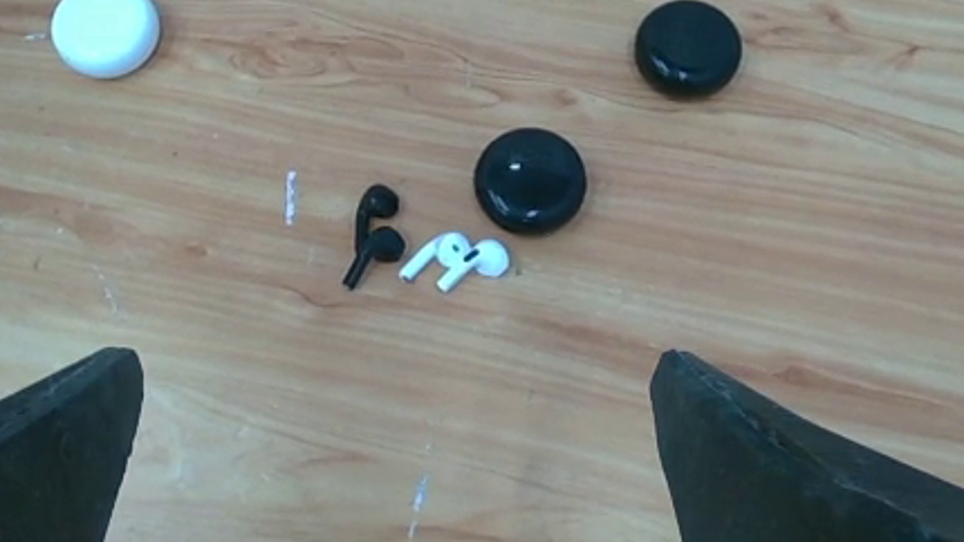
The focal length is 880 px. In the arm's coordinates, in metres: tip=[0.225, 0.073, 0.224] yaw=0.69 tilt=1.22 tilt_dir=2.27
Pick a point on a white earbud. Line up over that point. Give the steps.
White earbud: pixel (489, 256)
Spot straight below the gripper: (416, 492)
Gap right in the picture ≈ 0.030 m
Gap up in the picture ≈ 0.098 m
Picture right, in the arm's axes = (cos(yaw), sin(yaw)) = (cos(0.69), sin(0.69)) = (0.771, 0.637)
Picture up, in the arm's axes = (-sin(yaw), cos(yaw)) = (-0.637, 0.771)
Move = gap right × picture right + gap up × picture up = 0.030 × (0.771, 0.637) + 0.098 × (-0.637, 0.771) = (-0.039, 0.095) m
Target = tip + move = (0.225, 0.073) + (-0.039, 0.095) = (0.186, 0.168) m
Length of the move = √((-0.039)² + 0.095²) = 0.103 m
Lined up before the move (within 0.02 m)? 0.103 ≥ 0.02, so no
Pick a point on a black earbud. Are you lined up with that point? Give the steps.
Black earbud: pixel (384, 245)
Spot straight below the gripper: (416, 492)
Gap right in the picture ≈ -0.014 m
Gap up in the picture ≈ 0.104 m
Picture right, in the arm's axes = (cos(yaw), sin(yaw)) = (cos(0.69), sin(0.69)) = (0.771, 0.637)
Picture up, in the arm's axes = (-sin(yaw), cos(yaw)) = (-0.637, 0.771)
Move = gap right × picture right + gap up × picture up = -0.014 × (0.771, 0.637) + 0.104 × (-0.637, 0.771) = (-0.077, 0.071) m
Target = tip + move = (0.225, 0.073) + (-0.077, 0.071) = (0.148, 0.144) m
Length of the move = √((-0.077)² + 0.071²) = 0.105 m
Lined up (within 0.02 m)? 0.105 ≥ 0.02, so no
